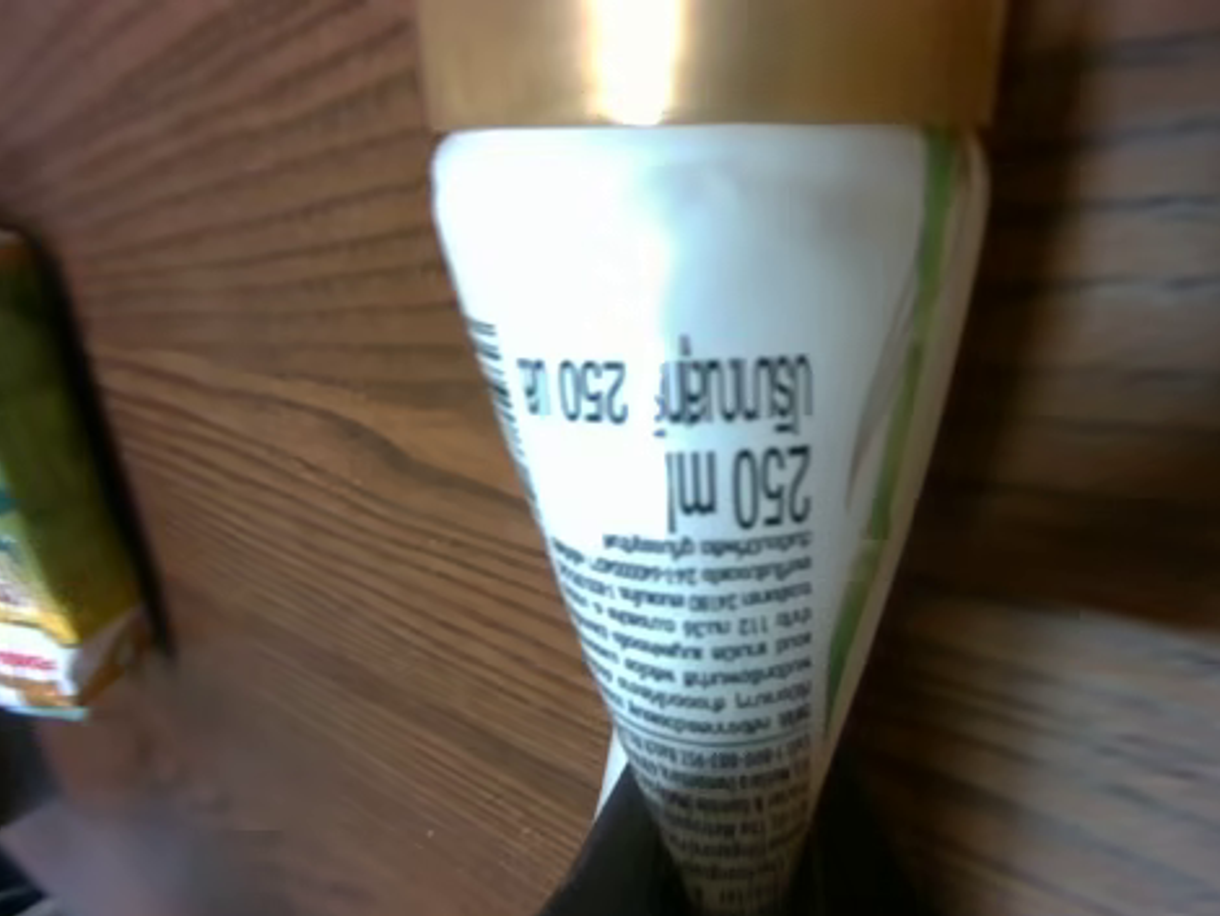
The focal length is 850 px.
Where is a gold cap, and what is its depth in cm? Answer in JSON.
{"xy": [536, 63], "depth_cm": 5.4}
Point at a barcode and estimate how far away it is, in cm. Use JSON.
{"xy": [497, 374], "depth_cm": 6.2}
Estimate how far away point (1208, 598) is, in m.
0.092
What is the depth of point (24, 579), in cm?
22.9
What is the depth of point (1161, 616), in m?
0.095
